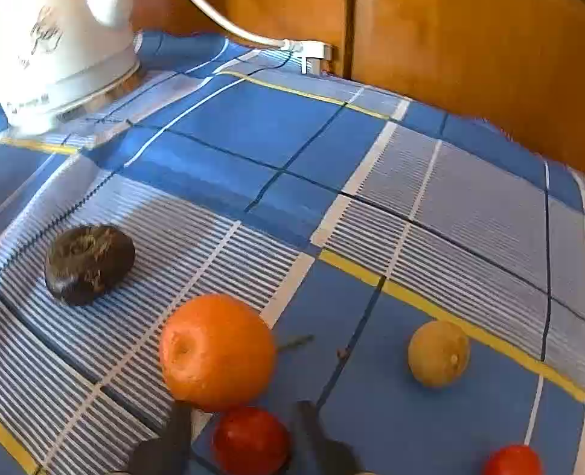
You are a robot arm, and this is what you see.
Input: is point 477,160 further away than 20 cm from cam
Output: yep
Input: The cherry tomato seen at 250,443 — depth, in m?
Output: 0.101
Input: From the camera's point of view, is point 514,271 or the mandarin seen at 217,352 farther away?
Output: point 514,271
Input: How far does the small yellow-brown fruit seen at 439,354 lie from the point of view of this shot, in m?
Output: 0.129
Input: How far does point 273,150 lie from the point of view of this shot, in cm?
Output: 23.6
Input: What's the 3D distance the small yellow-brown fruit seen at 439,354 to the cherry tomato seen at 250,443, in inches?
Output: 3.0
